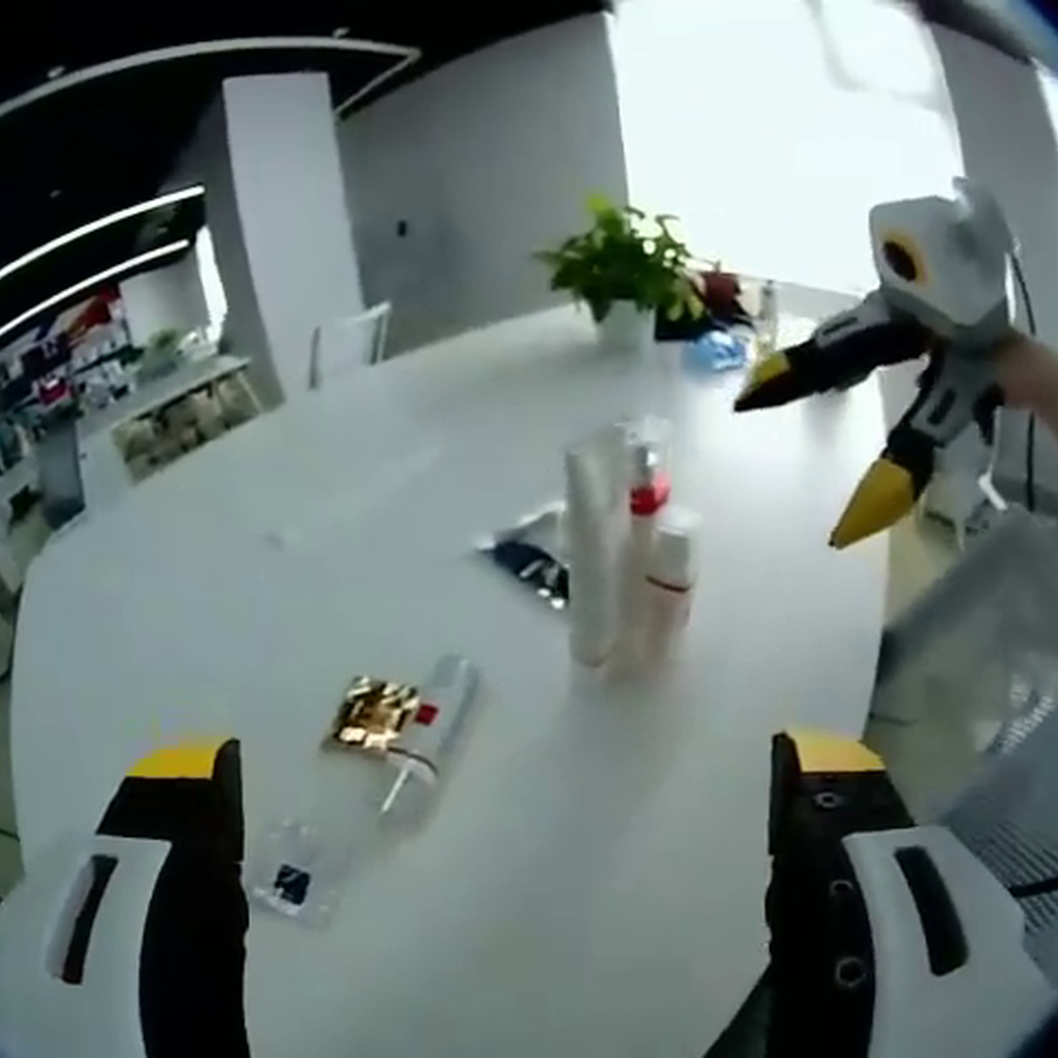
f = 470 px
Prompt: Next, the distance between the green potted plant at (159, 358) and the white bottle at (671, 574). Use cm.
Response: Roughly 434.0 cm

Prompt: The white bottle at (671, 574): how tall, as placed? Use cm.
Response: Roughly 11.8 cm

